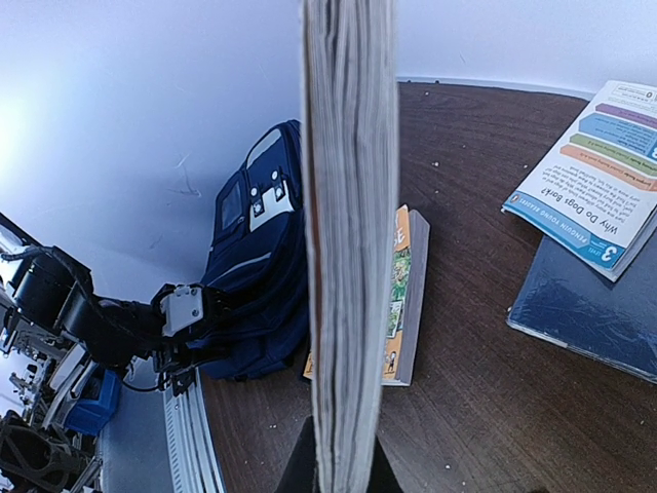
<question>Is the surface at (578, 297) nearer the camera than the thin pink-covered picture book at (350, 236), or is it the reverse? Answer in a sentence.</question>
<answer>Between the surface at (578, 297) and the thin pink-covered picture book at (350, 236), the one more in the foreground is the thin pink-covered picture book at (350, 236).</answer>
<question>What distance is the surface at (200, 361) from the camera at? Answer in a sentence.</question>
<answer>The distance from the camera to the surface at (200, 361) is 0.403 m.</answer>
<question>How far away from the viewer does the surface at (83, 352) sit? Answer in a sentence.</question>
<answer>The camera sees the surface at (83, 352) at a depth of 0.774 m.</answer>
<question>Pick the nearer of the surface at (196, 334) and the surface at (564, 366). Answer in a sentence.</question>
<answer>Looking at the surface at (196, 334) and the surface at (564, 366), the camera sits closer to the surface at (564, 366).</answer>
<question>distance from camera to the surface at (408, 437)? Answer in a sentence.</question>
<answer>Along the camera's viewing axis, the surface at (408, 437) is 0.283 m out.</answer>
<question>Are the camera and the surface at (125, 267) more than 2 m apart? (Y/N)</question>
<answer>N</answer>
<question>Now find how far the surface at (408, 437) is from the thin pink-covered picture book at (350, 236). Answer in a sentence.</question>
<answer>A string stretched from the thin pink-covered picture book at (350, 236) to the surface at (408, 437) would measure 0.298 m.</answer>
